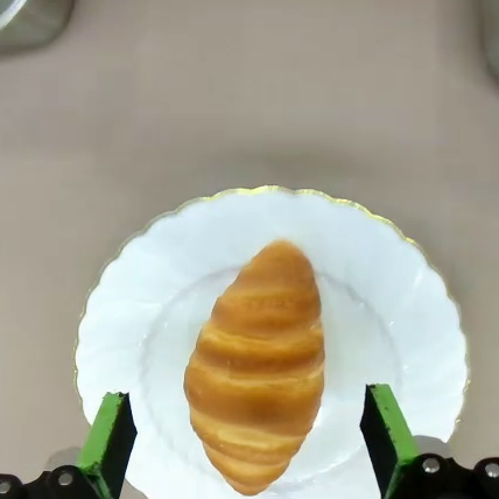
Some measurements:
Q1. How broad is the bread seen at [258, 357]? Answer in cm. No need to be exact.
A1. The physical width of the bread seen at [258, 357] comes out to 6 centimetres.

Q2. Any idea how far the bread seen at [258, 357] is from the white plate seen at [382, 293]? Answer in cm. No need to be exact.
A2. The vector from the bread seen at [258, 357] to the white plate seen at [382, 293] has a length of 7 centimetres.

Q3. depth of the bread seen at [258, 357]
Answer in cm. No need to be exact.
A3. In this image, the depth of the bread seen at [258, 357] is roughly 19 centimetres.

Q4. Find the depth of the white plate seen at [382, 293]. Answer in cm. No need to be exact.
A4. Along the camera's viewing axis, the white plate seen at [382, 293] is 20 centimetres out.

